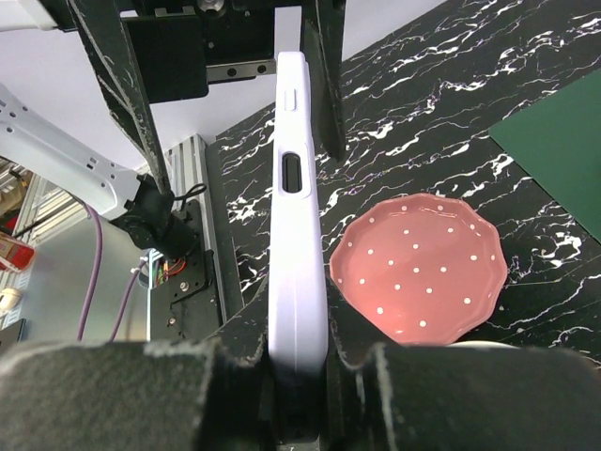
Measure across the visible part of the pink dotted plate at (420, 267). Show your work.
Real size ≈ 19.2 cm
Edge pixels: (362, 215), (486, 319)
Size in pixels = √((486 − 362)² + (319 − 215)²) = 162 px
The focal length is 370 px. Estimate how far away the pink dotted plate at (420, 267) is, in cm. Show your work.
Depth = focal length × real size / size in pixels = 370 × 19.2 / 162 = 43.9 cm
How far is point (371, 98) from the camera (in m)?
0.633
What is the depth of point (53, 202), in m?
0.954
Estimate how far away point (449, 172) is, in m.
0.488
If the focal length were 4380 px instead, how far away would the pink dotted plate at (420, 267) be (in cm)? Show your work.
Depth = focal length × real size / size in pixels = 4380 × 19.2 / 162 = 519.1 cm
